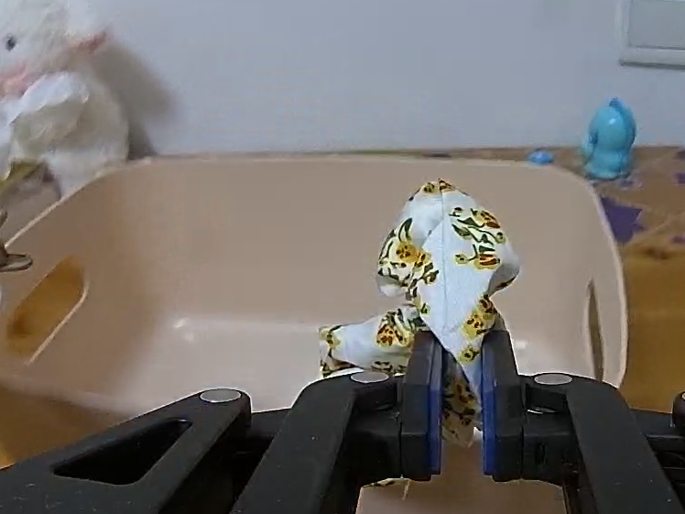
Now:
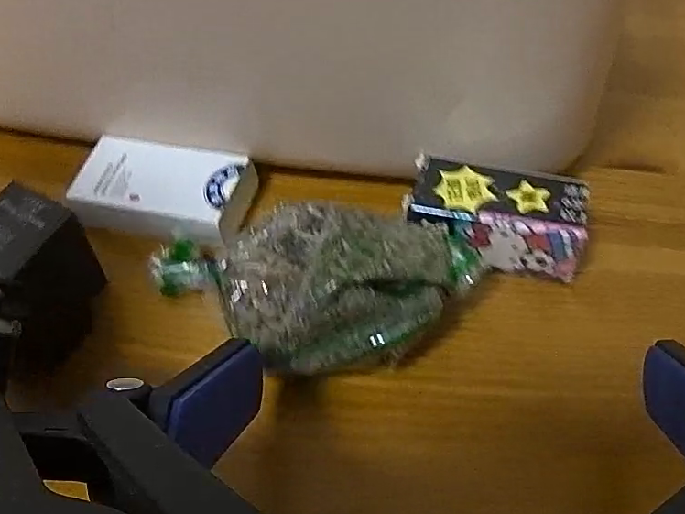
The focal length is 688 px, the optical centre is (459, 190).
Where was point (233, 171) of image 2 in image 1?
out of view
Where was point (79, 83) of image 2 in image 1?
out of view
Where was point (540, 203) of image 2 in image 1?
out of view
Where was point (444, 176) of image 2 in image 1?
out of view
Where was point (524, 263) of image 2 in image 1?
out of view
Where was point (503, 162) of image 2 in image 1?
out of view
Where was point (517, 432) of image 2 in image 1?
out of view
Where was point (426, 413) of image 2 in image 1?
out of view
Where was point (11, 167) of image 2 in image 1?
out of view
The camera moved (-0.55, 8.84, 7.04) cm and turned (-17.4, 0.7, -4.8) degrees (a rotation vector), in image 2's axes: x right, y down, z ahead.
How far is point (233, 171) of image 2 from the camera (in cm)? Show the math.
In image 1: out of view, so can't triangulate
Estimated depth ~ 21.2 cm
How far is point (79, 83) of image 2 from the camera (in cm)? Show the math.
In image 1: out of view, so can't triangulate
Estimated depth ~ 20.5 cm
